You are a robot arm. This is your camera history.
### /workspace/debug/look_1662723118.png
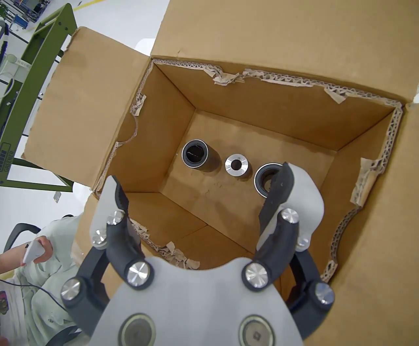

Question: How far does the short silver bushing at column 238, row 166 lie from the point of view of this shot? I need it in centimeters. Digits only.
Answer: 27

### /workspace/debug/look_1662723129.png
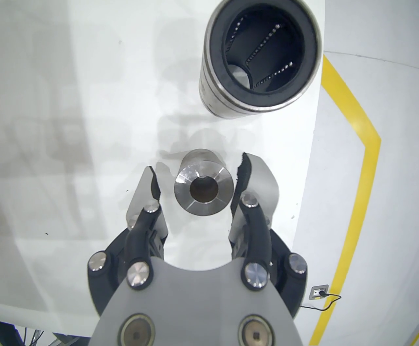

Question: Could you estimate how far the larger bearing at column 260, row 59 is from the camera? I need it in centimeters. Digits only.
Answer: 9

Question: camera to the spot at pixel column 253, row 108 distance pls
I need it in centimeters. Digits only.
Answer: 7

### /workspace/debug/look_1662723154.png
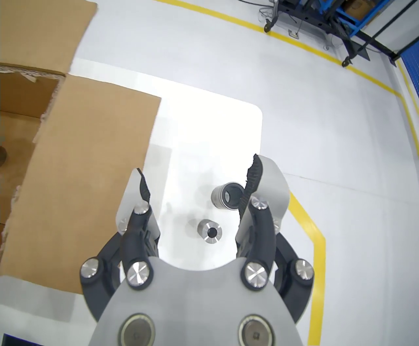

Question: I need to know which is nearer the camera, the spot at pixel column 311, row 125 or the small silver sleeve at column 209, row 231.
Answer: small silver sleeve at column 209, row 231

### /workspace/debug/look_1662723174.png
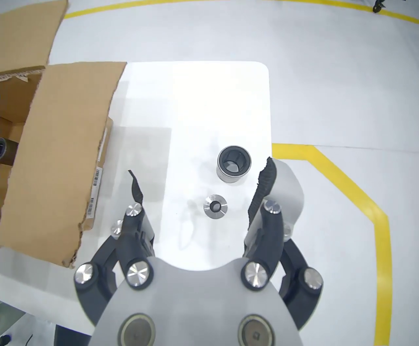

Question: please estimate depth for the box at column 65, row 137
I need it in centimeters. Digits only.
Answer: 16

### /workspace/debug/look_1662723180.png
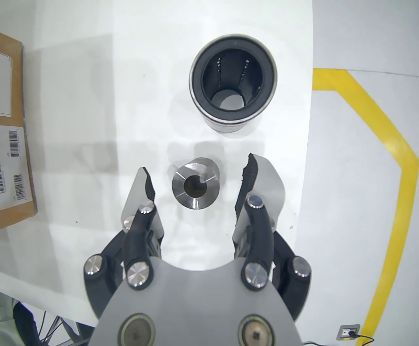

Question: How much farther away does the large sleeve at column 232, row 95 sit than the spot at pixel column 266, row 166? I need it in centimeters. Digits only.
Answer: 5

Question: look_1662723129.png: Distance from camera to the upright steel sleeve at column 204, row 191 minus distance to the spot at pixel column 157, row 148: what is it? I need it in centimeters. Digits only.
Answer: -4

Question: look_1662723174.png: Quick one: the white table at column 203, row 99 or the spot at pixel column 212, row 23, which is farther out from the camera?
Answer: spot at pixel column 212, row 23

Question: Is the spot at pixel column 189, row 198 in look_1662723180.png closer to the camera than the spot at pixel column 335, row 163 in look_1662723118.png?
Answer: Yes.

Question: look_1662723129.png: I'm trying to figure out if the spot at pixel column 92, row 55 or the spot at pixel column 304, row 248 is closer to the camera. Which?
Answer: spot at pixel column 92, row 55

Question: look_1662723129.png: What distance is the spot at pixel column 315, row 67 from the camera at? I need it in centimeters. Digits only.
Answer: 6

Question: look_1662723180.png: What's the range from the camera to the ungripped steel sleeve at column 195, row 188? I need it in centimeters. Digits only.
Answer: 12

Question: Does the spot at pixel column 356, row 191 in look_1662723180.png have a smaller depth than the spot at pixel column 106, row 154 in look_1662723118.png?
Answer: No.

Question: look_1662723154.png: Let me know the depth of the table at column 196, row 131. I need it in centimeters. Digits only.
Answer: 37

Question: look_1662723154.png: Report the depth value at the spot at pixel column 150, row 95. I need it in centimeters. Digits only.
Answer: 20

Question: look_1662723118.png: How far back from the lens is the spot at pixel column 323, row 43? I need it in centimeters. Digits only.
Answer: 13

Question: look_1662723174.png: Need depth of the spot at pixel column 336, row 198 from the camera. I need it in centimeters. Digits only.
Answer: 81

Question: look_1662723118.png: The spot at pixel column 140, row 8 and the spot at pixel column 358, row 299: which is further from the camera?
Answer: spot at pixel column 140, row 8

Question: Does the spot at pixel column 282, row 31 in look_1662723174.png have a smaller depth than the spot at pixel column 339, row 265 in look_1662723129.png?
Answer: No.

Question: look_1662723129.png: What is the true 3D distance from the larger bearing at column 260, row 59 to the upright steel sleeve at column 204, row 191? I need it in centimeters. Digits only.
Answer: 9

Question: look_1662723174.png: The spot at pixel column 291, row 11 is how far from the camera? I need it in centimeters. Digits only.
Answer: 120

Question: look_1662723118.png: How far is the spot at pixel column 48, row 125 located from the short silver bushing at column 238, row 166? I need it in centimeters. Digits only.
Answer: 30

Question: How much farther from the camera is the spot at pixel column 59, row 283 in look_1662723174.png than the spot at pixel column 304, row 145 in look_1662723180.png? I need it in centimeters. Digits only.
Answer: 13

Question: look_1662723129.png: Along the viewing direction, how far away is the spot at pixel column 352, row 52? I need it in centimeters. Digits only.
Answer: 65

